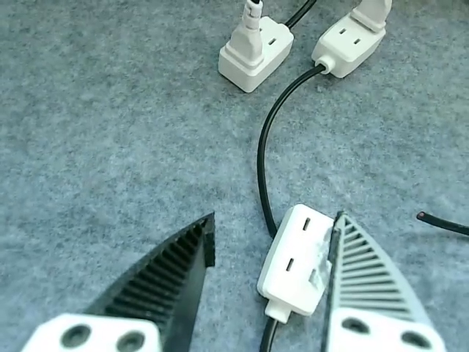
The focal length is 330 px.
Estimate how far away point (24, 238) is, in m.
0.174
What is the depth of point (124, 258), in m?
0.174
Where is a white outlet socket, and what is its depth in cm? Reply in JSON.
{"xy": [294, 259], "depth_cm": 16.1}
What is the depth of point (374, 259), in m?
0.099
